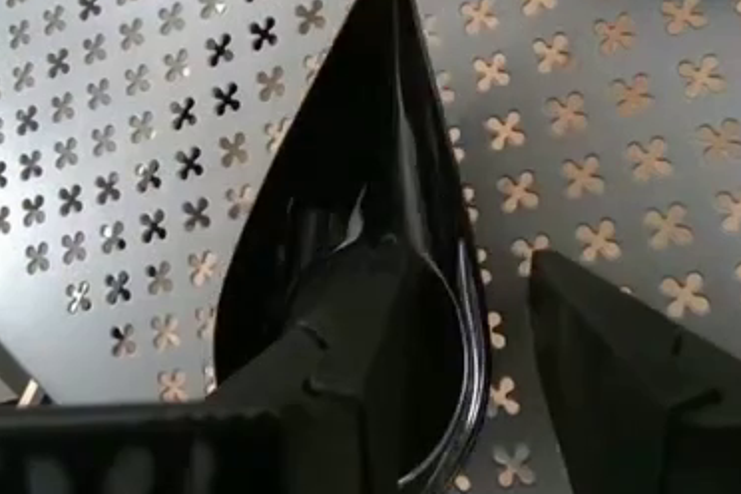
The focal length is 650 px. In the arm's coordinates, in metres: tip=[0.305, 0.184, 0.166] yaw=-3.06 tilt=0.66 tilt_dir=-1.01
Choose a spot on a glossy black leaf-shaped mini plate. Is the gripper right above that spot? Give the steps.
Glossy black leaf-shaped mini plate: at (363, 218)
Where the gripper would land: (498, 281)
Offset right in the image ≈ -0.018 m
Offset up in the image ≈ 0.010 m
Image right, in the arm's axes = (cos(yaw), sin(yaw)) = (cos(-3.06), sin(-3.06)) = (-0.997, -0.082)
Image up, in the arm's axes = (-sin(yaw), cos(yaw)) = (0.082, -0.997)
Move = offset right × image right + offset up × image up = -0.018 × (-0.997, -0.082) + 0.010 × (0.082, -0.997) = (0.019, -0.008) m
New position = tip + move = (0.305, 0.184) + (0.019, -0.008) = (0.324, 0.176) m
Length of the move = √(0.019² + (-0.008)²) = 0.021 m
Lined up (within 0.02 m)? 0.021 ≥ 0.02, so no
